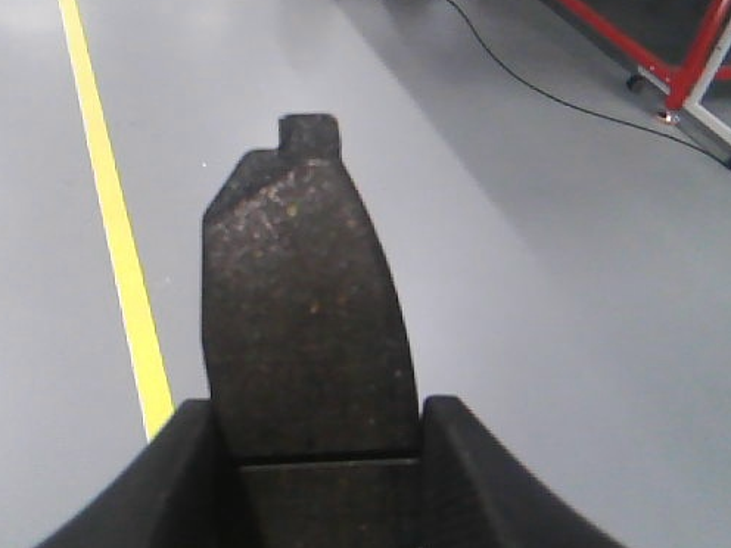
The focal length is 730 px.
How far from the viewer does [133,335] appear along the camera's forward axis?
4.650ft

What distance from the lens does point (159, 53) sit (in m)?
2.31

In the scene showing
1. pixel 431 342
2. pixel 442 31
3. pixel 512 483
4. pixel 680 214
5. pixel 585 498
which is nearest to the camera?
pixel 512 483

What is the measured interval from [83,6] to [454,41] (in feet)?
4.50

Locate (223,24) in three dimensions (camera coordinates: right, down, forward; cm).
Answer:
(-50.9, -89.4, 256.8)

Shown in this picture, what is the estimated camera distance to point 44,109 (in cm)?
194.9

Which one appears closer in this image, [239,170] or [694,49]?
[239,170]

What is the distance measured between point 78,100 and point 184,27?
0.63 meters

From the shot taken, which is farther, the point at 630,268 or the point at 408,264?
the point at 630,268

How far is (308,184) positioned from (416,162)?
2.03 meters

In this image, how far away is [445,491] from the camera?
10.8 cm

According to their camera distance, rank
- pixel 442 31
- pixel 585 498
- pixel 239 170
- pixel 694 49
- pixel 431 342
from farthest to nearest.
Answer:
1. pixel 442 31
2. pixel 694 49
3. pixel 431 342
4. pixel 585 498
5. pixel 239 170

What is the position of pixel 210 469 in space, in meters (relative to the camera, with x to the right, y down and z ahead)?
(-0.024, 0.031, 0.113)

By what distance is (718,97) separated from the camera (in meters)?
2.85

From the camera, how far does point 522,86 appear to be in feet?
8.71

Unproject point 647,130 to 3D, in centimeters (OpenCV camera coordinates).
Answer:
(96.2, -49.3, 256.1)

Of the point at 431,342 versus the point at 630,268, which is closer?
the point at 431,342

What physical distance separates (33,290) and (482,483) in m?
1.53

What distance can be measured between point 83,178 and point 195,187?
0.27 m

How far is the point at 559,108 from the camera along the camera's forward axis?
257.3 cm

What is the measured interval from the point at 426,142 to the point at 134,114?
86.4 cm

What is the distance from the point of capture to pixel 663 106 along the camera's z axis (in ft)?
8.71

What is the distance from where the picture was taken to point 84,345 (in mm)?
1380
